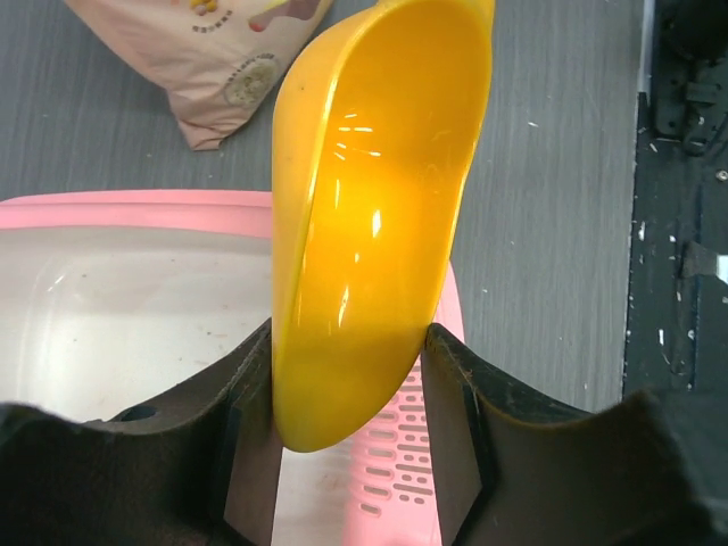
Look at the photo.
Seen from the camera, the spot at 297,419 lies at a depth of 5 inches.
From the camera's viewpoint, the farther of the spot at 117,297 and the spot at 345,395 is the spot at 117,297.
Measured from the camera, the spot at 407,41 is 4 inches away.
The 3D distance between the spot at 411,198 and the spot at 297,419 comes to 3 inches.
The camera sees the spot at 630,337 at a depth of 15 inches.
